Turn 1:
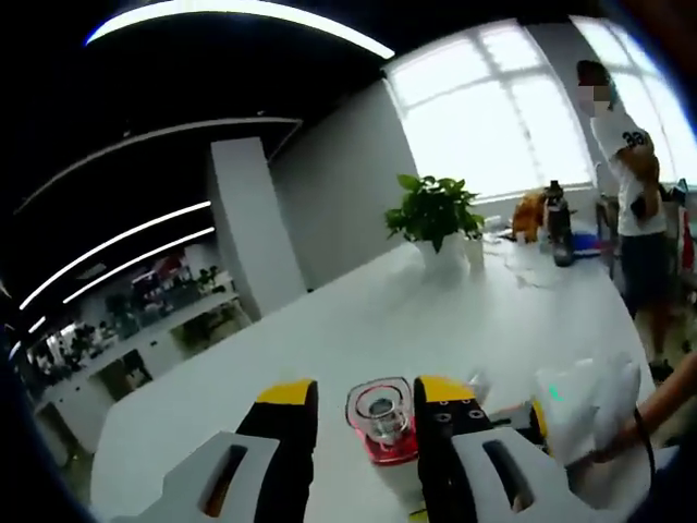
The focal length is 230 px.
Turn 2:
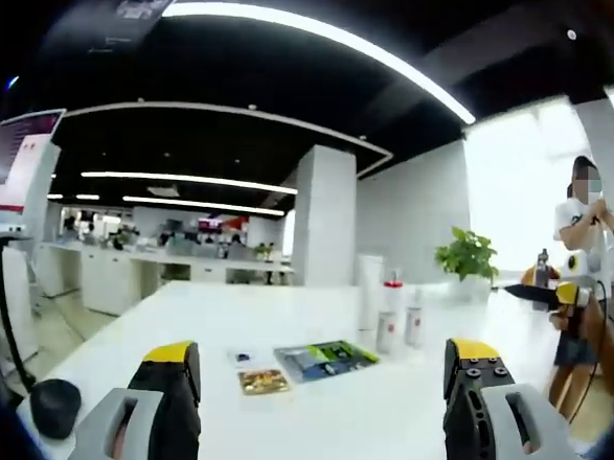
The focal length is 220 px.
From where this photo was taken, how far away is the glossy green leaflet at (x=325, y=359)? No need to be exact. 0.3 metres
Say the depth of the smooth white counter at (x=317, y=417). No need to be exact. 0.2 metres
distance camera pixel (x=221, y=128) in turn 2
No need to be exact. 2.9 metres
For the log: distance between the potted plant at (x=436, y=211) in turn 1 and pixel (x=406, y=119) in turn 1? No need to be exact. 1.9 metres
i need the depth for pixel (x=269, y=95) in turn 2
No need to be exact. 2.3 metres
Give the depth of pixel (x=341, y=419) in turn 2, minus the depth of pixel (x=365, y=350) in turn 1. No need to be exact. -0.3 metres
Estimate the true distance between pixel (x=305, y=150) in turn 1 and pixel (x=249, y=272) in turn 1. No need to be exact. 2.0 metres
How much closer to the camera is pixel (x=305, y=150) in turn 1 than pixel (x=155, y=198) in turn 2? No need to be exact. 1.7 metres
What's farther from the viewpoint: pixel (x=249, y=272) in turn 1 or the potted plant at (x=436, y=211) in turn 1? Pixel (x=249, y=272) in turn 1
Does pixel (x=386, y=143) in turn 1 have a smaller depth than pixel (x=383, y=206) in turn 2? Yes
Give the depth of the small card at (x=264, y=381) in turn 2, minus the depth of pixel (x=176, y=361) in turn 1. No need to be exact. -1.3 metres
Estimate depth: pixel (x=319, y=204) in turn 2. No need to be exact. 3.1 metres
